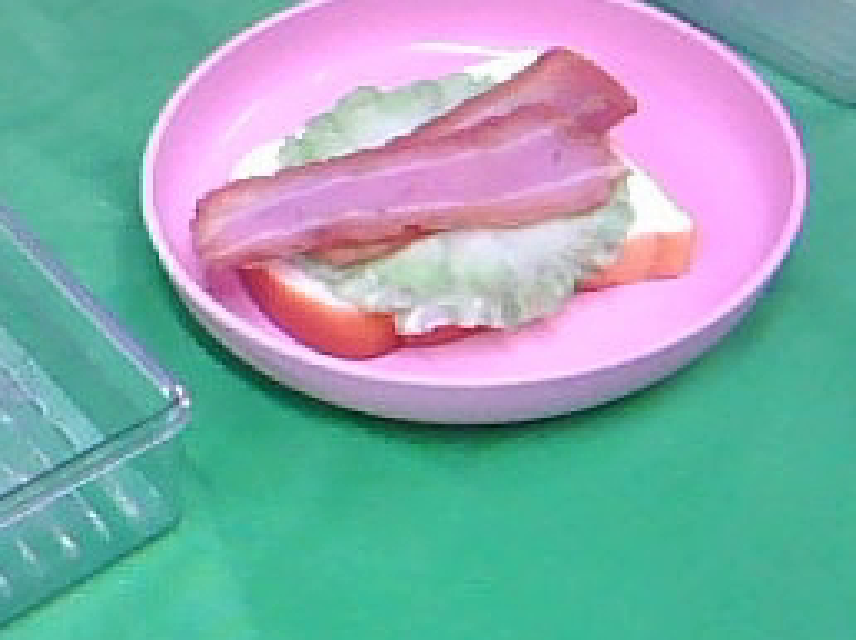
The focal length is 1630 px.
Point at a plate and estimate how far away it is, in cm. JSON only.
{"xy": [714, 137], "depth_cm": 54.9}
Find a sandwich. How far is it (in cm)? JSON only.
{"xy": [462, 203], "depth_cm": 50.5}
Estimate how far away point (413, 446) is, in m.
0.487
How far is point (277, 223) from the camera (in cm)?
50.0
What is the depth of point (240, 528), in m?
0.469
